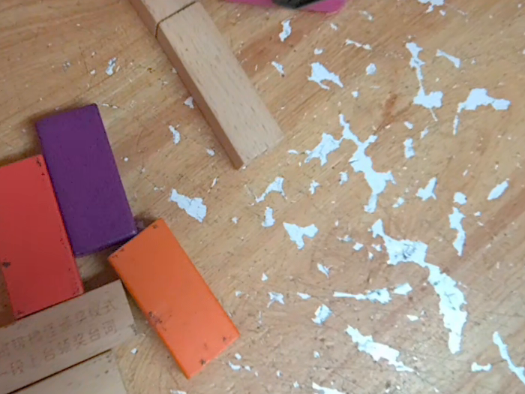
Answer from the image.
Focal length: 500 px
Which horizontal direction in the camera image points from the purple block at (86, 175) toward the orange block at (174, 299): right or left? right
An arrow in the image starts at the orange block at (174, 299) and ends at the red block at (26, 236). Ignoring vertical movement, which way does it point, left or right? left
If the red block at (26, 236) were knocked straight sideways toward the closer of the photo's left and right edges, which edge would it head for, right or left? left
